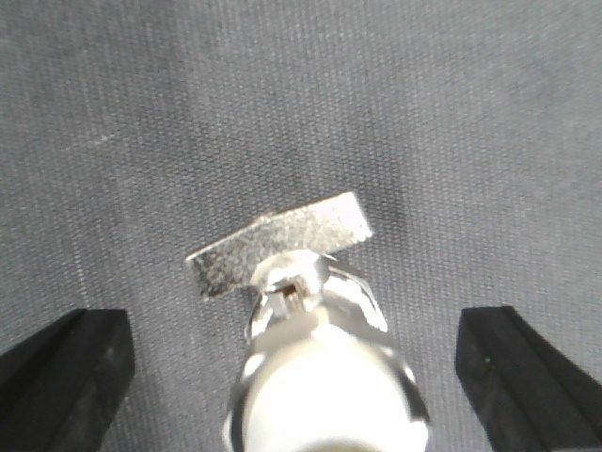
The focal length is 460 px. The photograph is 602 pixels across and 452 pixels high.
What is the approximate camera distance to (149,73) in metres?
0.142

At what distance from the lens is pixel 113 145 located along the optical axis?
0.476ft

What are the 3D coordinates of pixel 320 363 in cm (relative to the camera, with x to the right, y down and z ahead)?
(0.6, 2.9, 8.7)

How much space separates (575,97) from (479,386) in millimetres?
99

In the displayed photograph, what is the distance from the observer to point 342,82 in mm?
142

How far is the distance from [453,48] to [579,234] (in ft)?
0.242

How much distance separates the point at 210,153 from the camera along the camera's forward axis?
14.5cm

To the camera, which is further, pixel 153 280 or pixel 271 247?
pixel 153 280

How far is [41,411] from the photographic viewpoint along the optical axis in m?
0.076

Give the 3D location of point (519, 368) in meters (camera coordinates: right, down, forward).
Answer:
(0.043, 0.030, 0.087)

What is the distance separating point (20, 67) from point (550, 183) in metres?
0.168

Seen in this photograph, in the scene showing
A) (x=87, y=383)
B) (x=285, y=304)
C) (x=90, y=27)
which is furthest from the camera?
(x=90, y=27)

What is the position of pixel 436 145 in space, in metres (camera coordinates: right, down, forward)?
(0.046, -0.019, 0.147)

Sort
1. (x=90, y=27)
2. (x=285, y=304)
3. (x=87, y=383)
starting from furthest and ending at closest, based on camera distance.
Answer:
1. (x=90, y=27)
2. (x=285, y=304)
3. (x=87, y=383)

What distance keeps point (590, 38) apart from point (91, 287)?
17.5cm

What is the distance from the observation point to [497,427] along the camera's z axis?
0.090 metres

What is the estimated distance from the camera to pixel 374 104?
5.66 inches

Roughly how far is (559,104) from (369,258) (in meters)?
0.076

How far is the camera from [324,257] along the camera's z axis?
0.133 m

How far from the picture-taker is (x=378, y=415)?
8.5 cm

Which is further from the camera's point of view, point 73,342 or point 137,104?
point 137,104

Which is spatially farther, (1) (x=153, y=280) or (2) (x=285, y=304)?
(1) (x=153, y=280)

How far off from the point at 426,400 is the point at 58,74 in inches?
6.13
